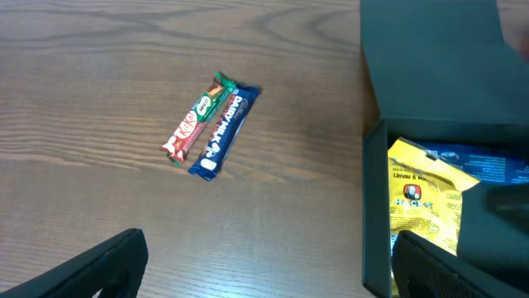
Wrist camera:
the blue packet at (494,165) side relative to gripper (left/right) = right
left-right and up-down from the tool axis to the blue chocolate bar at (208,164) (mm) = 76 to the left and 101 down
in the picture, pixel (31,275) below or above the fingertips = below
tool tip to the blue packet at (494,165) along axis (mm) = 191
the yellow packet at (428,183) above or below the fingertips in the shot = above
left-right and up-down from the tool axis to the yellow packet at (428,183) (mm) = 178 to the right and 90 down
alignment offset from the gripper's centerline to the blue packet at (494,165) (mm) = 258 to the right and 77 down
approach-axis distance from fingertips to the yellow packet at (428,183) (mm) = 175
